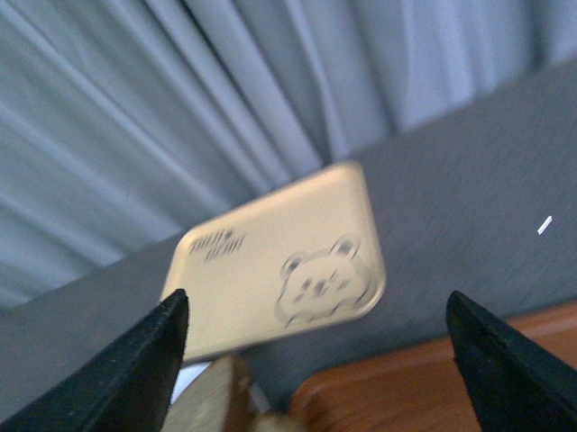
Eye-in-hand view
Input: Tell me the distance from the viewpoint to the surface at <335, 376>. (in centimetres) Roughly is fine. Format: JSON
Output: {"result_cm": 31}
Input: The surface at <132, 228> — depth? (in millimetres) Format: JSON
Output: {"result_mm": 619}
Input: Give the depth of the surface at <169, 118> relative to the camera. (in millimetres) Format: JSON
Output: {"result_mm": 486}
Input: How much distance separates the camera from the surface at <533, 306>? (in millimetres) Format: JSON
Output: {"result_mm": 270}
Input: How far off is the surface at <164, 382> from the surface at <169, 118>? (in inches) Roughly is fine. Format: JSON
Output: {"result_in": 18}
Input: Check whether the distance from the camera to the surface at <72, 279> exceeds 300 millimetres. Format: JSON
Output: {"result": true}
